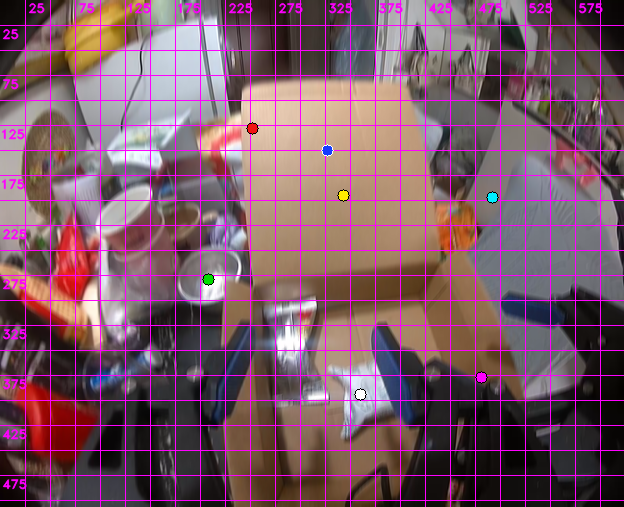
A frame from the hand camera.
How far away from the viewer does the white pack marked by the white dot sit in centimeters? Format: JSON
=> {"value_cm": 22.1}
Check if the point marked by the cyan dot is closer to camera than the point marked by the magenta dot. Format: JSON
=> {"value": false}
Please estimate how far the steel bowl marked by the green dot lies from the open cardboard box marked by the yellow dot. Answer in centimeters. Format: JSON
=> {"value_cm": 23.7}
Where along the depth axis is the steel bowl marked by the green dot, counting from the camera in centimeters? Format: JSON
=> {"value_cm": 34.8}
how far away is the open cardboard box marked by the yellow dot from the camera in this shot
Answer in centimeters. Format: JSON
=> {"value_cm": 25.7}
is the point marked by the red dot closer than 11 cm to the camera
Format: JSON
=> {"value": false}
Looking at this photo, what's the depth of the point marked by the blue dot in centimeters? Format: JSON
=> {"value_cm": 25.1}
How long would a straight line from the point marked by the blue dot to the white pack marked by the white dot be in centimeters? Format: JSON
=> {"value_cm": 27.0}
